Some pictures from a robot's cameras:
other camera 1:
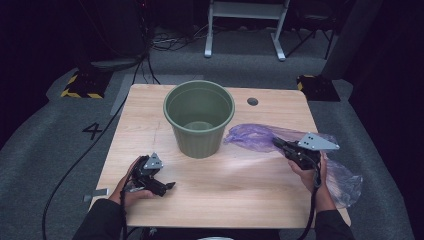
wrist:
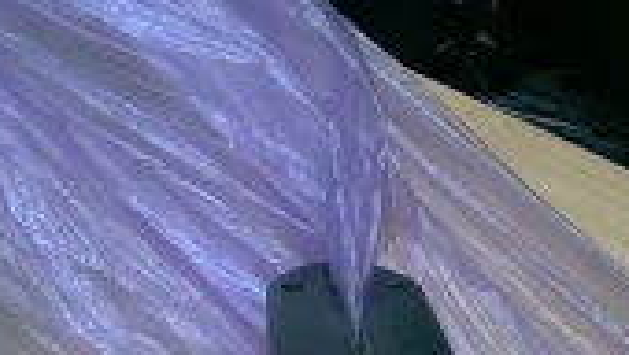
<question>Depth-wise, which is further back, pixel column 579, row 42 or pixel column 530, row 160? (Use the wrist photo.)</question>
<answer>Pixel column 579, row 42.</answer>
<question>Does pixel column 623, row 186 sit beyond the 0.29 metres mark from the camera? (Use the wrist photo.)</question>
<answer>Yep.</answer>
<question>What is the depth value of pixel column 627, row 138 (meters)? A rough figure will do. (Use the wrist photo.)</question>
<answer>Around 2.0 metres.</answer>
